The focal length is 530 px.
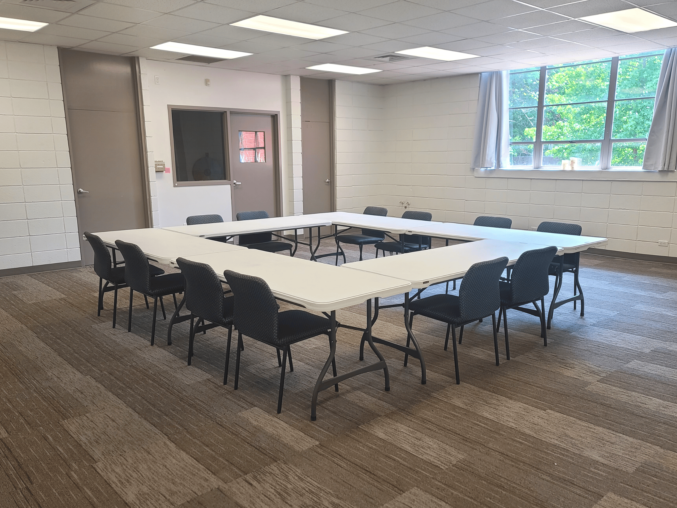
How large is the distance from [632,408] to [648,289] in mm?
3323

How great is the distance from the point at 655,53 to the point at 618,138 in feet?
3.88

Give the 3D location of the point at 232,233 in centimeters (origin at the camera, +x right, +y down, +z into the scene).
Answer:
(-111, -22, 562)

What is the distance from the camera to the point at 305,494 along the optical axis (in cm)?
234

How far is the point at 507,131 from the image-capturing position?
873 cm

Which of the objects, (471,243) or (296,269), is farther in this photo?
(471,243)

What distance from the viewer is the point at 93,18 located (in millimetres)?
5323

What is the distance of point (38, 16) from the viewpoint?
5.23m

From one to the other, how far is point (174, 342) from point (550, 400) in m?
2.87

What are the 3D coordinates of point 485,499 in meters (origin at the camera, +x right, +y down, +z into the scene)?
(0.64, 1.07, 2.30)

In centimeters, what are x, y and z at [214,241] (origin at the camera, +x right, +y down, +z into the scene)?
(-116, -12, 499)

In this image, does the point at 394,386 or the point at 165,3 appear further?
the point at 165,3

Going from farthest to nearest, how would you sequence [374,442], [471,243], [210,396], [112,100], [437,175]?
[437,175]
[112,100]
[471,243]
[210,396]
[374,442]

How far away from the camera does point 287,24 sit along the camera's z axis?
19.0ft

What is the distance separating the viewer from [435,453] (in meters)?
2.66

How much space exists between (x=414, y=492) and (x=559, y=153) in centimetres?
718

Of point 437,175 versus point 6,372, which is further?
point 437,175

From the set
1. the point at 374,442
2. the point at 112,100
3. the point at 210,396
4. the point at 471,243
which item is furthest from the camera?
the point at 112,100

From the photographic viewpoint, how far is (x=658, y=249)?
288 inches

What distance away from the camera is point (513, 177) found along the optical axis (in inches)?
341

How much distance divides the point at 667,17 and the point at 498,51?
212cm

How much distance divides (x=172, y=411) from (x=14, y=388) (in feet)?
3.88

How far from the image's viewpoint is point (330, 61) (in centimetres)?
772
